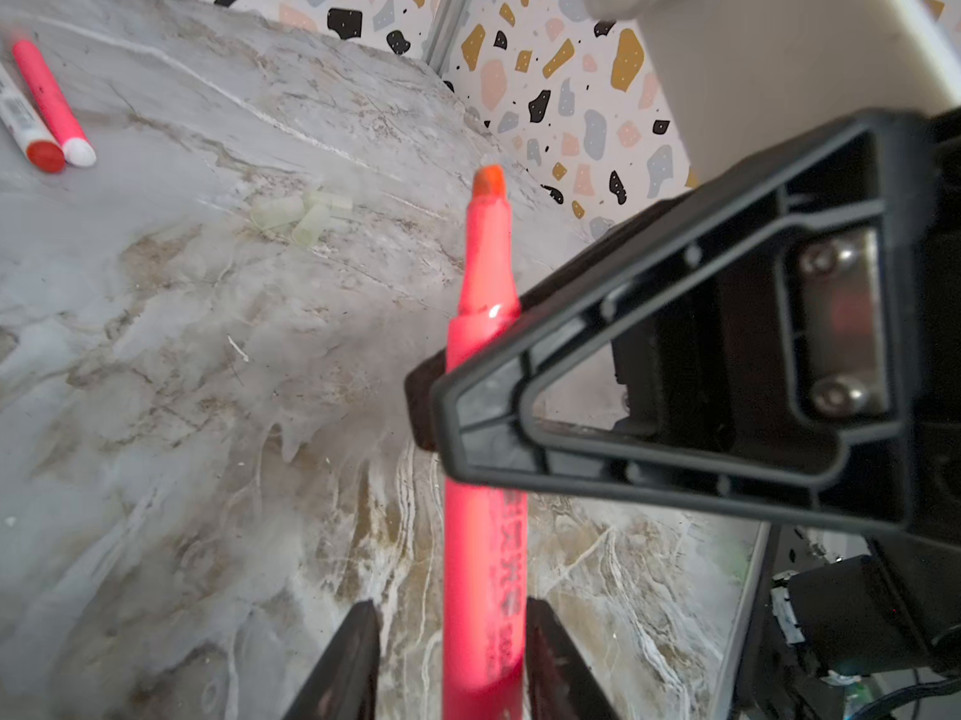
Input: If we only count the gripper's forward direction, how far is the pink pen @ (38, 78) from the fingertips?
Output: About 24.9 centimetres.
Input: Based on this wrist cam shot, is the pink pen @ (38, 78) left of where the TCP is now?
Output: Yes.
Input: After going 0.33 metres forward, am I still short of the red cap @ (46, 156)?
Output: No.
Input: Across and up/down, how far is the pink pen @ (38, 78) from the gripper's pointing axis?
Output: Left: 24.8 centimetres; up: 13.0 centimetres.
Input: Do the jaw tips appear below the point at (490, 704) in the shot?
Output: No.
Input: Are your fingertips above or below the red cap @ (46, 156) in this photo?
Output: Below.
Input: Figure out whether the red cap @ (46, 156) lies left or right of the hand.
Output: Left.
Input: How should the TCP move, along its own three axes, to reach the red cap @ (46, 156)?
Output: Left: 22.0 centimetres; up: 9.0 centimetres; forward: 20.1 centimetres.
